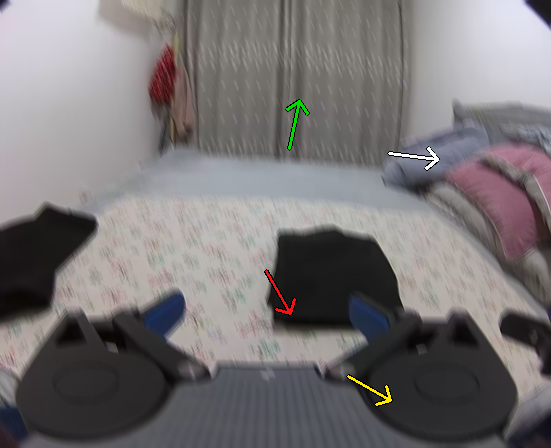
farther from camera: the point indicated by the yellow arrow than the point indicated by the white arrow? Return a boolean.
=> false
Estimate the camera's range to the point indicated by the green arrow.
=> 2159 mm
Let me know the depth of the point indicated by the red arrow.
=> 342 mm
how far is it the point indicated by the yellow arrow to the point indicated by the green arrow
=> 2493 mm
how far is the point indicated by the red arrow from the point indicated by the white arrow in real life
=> 1083 mm
